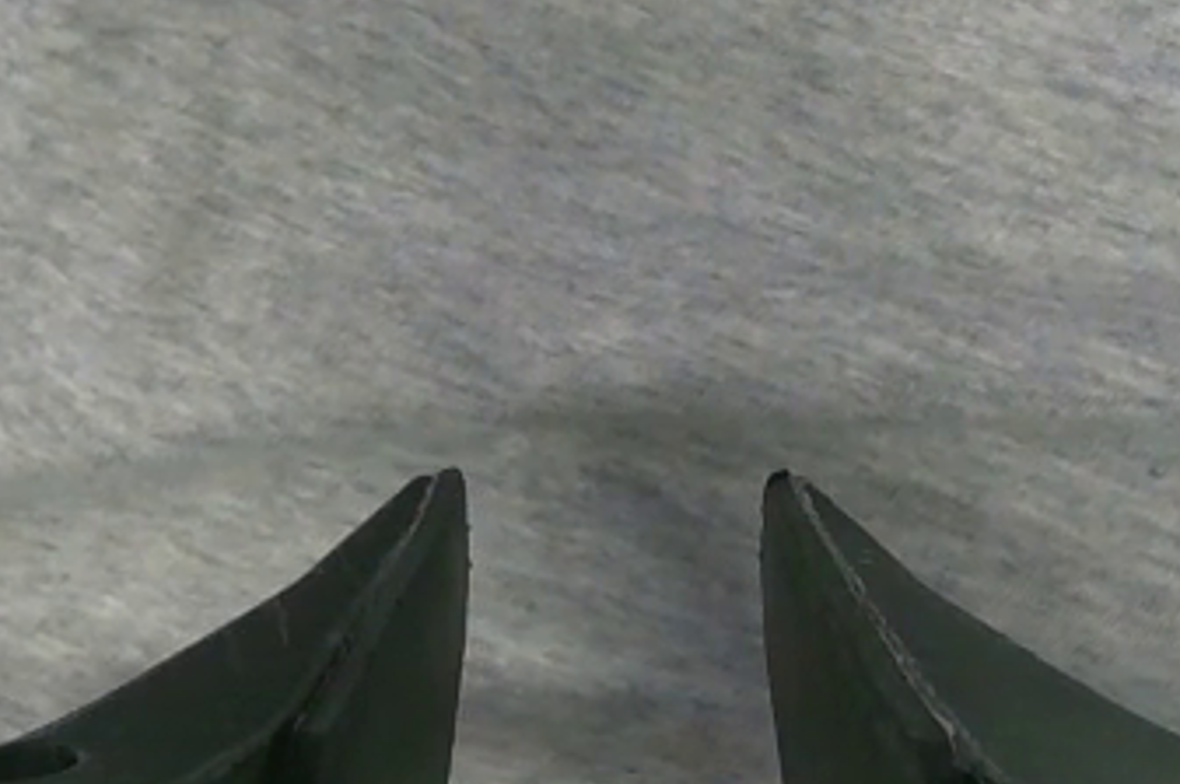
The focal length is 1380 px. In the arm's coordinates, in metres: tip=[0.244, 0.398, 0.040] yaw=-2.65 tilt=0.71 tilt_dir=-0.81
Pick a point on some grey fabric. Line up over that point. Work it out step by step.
Grey fabric: pixel (1020, 12)
Spot straight below the gripper: (654, 455)
Gap right in the picture ≈ 0.040 m
Gap up in the picture ≈ 0.054 m
Picture right, in the arm's axes = (cos(yaw), sin(yaw)) = (cos(-2.65), sin(-2.65)) = (-0.882, -0.472)
Picture up, in the arm's axes = (-sin(yaw), cos(yaw)) = (0.472, -0.882)
Move = gap right × picture right + gap up × picture up = 0.040 × (-0.882, -0.472) + 0.054 × (0.472, -0.882) = (-0.010, -0.067) m
New position = tip + move = (0.244, 0.398) + (-0.010, -0.067) = (0.234, 0.331) m
Length of the move = √((-0.010)² + (-0.067)²) = 0.068 m
Lined up already (within 0.02 m)? 0.068 ≥ 0.02, so no
